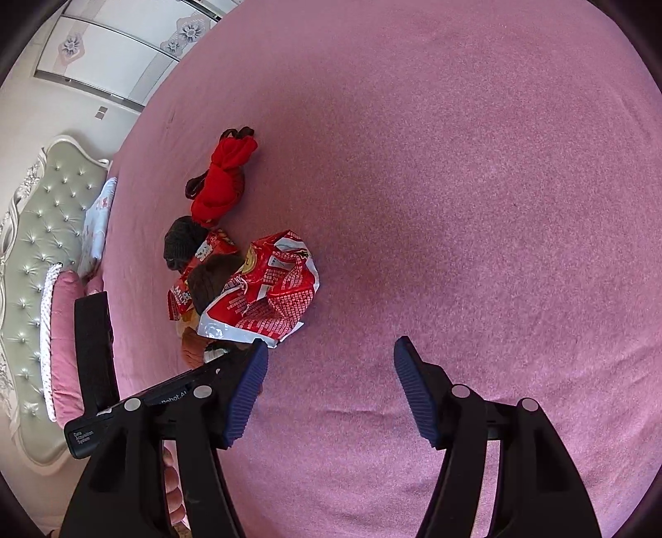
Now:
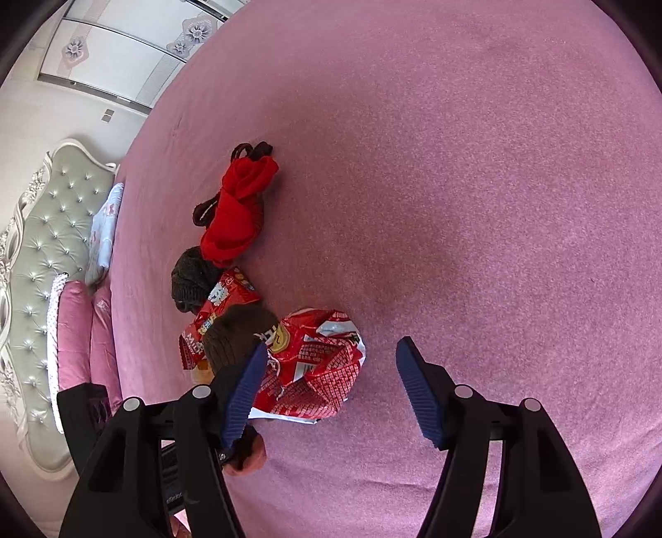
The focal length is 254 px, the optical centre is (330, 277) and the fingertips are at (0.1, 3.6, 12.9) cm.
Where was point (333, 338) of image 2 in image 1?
[288, 253]
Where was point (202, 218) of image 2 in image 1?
[193, 191]
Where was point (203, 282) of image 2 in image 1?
[191, 240]
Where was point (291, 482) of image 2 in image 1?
[262, 426]
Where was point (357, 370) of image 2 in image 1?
[312, 295]
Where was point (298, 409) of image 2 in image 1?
[258, 323]
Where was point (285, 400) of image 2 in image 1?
[248, 316]
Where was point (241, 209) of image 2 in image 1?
[226, 177]
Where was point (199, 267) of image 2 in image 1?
[189, 230]
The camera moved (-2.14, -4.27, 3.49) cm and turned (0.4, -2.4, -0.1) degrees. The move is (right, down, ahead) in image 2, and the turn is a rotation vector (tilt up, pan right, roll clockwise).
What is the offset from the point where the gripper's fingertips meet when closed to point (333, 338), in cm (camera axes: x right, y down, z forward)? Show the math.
Same point in image 1: (288, 253)
Lens distortion: small
Without the rotation = (288, 253) rotated by (-0.4, 2.4, 0.1) degrees = (299, 255)
Shift in y = 255 − 338 = -83 px
Pixels from centre = 255 − 277 = -22 px
Depth = (focal length × move down − pixels from centre × move ahead) / shift = (254 × (-4.27) − (-22) × 3.49) / (-83) = (-1084.58 − (-76.78)) / (-83) = -1007.8 / (-83) = 12.1 cm
Right of the camera = (x − centre x) × depth / focal length = (333 − 330) × 12.1 / 254 = 0.1 cm
Down from the camera = (y − centre y) × depth / focal length = (338 − 277) × 12.1 / 254 = 2.9 cm
From the fingertips = (right, down, depth) − fingertips = (0.1, 2.9, 12.1) − (0.1, 3.6, 12.9) = (0.0, -0.7, -0.8) cm
Between the fingers? yes
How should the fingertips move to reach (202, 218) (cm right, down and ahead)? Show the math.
Same point in image 1: (193, 191)
Lens distortion: too large to triangulate
Depth ≈ 22.8 cm
Right of the camera ≈ -12.8 cm
Down from the camera ≈ -6.0 cm
From the fingertips = (right, down, depth) − fingertips = (-12.8, -6.0, 22.8) − (0.1, 3.6, 12.9) = (-12.9, -9.6, 9.9) cm
Between the fingers? no
